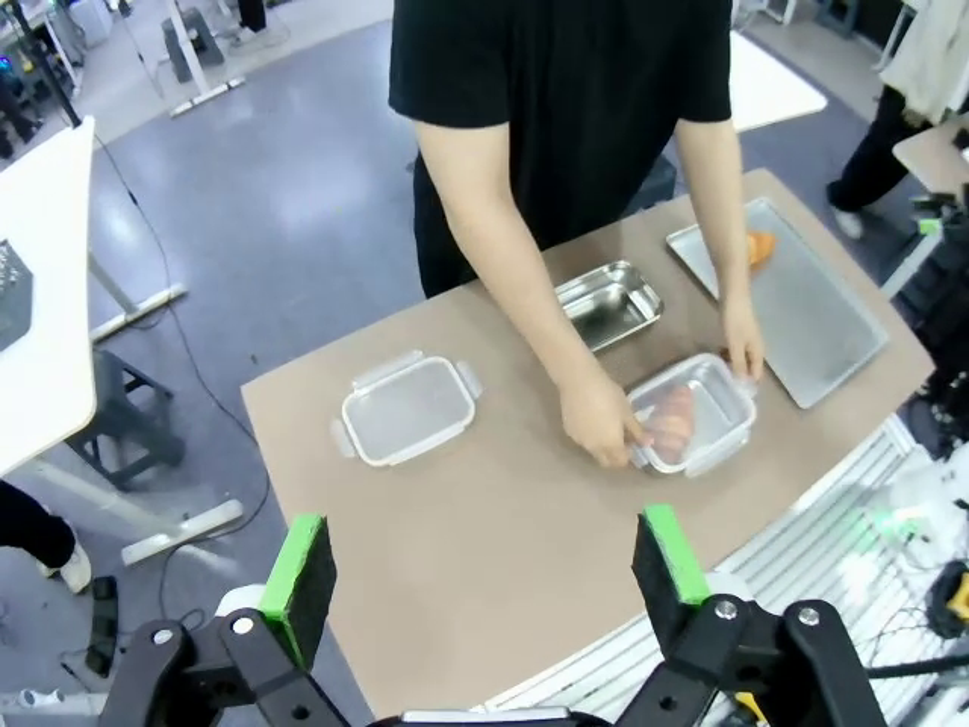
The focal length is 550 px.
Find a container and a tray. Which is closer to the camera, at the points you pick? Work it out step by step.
Container: pixel (412, 405), depth ~ 82.7 cm
Tray: pixel (610, 303), depth ~ 92.2 cm
Compare the depths: 82.7 < 92.2
Closer: container
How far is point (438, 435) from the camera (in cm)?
79.3
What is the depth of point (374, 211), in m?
2.196
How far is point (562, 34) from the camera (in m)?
0.565
